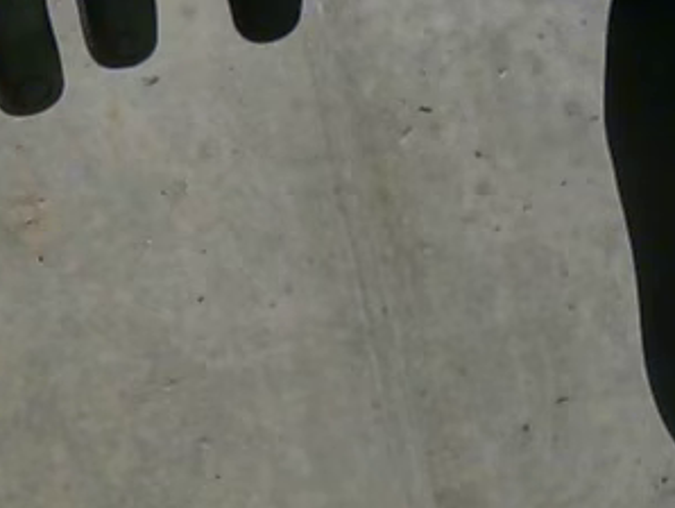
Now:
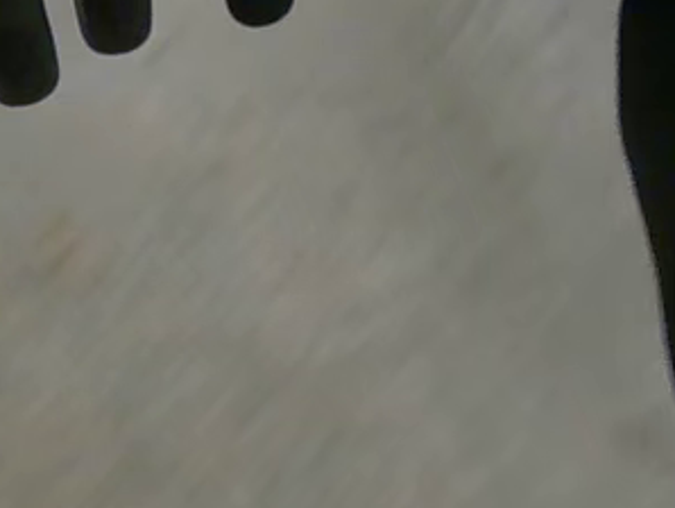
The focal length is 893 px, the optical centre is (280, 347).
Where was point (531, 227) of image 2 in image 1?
[418, 309]
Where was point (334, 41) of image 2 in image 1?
[301, 113]
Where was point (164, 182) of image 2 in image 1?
[129, 187]
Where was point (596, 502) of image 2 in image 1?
out of view
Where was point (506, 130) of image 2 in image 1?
[420, 225]
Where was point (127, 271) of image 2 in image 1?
[79, 252]
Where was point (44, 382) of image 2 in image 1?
out of view
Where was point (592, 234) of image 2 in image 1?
[465, 328]
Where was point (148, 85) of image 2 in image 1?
[139, 104]
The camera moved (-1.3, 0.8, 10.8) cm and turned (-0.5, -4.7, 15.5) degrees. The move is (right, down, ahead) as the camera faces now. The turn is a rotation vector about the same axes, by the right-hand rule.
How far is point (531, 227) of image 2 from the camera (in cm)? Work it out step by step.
In image 1: (418, 309)
Lens distortion: small
Corrected for the turn = (418, 309) rotated by (0.5, 4.7, -15.5) degrees = (477, 255)
Parallax in x = 477 - 531 = -54 px
Pixels from centre = 477 - 280 = 197 px
Depth = (focal length * move right - pixels from centre * move ahead) / parallax = (893 * (-1.3) - 197 * 10.8) / (-54) = (-1160.9 - 2127.6) / (-54) = -3288.5 / (-54) = 60.9 cm
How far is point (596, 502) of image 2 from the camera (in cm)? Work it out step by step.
In image 1: out of view, so can't triangulate
Depth by eye ~ 60.1 cm
